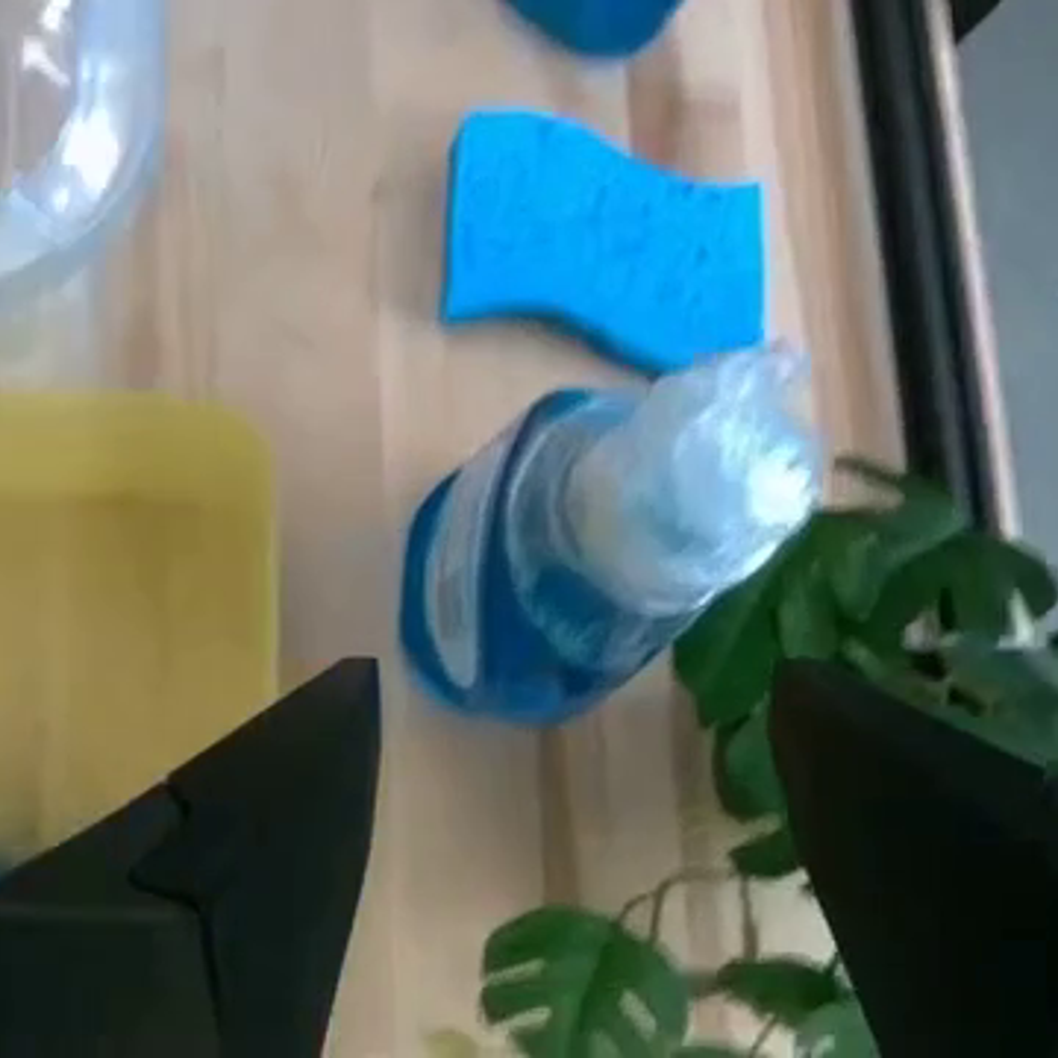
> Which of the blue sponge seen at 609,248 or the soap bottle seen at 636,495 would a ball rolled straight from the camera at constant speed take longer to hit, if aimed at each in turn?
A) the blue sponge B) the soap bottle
A) the blue sponge
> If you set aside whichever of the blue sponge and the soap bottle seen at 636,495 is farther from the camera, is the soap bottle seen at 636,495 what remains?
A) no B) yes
B) yes
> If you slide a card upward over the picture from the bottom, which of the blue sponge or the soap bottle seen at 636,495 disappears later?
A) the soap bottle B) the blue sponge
B) the blue sponge
